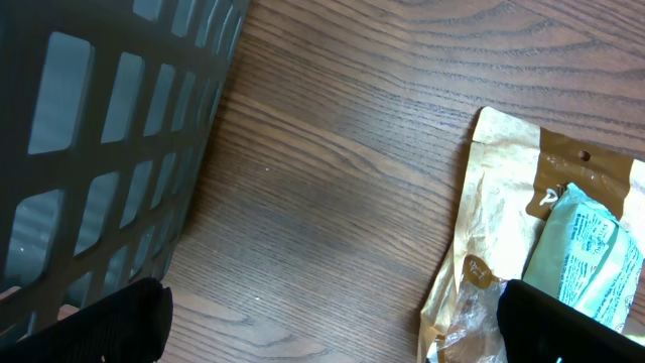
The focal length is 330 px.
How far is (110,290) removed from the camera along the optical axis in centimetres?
12.6

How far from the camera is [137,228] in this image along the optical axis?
134 mm

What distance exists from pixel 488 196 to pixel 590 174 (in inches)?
2.89

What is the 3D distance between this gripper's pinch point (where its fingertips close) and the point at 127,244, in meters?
0.084

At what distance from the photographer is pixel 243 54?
227 millimetres

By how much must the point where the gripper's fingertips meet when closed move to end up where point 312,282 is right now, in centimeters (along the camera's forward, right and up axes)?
(16.1, -0.8, -4.5)

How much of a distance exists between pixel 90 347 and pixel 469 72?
0.239m

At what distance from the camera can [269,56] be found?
226 millimetres

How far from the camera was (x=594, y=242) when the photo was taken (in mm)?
194

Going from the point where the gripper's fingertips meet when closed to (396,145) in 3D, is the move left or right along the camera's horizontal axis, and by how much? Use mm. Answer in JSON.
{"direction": "right", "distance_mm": 53}

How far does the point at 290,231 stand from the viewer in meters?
0.249

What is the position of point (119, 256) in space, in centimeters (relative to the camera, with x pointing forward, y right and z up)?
(12.4, -7.8, -2.8)

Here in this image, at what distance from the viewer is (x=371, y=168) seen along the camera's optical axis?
0.778 feet

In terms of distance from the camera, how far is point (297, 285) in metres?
0.258

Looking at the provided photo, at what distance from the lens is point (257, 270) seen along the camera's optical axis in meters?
0.257

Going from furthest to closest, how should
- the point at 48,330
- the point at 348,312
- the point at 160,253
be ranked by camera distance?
the point at 348,312 > the point at 160,253 > the point at 48,330

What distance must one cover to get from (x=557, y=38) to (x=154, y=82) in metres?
0.244

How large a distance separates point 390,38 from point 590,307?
207mm

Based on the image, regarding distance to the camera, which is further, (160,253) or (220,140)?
(220,140)

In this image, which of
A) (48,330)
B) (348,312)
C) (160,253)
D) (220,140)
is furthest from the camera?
(348,312)

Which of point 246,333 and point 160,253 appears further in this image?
point 246,333

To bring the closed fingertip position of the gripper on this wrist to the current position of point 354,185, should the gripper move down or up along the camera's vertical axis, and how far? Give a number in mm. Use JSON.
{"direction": "up", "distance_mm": 32}

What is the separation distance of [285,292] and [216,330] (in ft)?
0.227

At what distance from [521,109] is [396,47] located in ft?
0.315

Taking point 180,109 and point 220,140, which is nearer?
point 180,109

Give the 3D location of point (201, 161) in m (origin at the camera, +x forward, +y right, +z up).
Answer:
(0.239, -0.090, 0.015)

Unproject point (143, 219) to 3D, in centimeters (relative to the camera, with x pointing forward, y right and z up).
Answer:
(13.8, -7.6, -1.5)
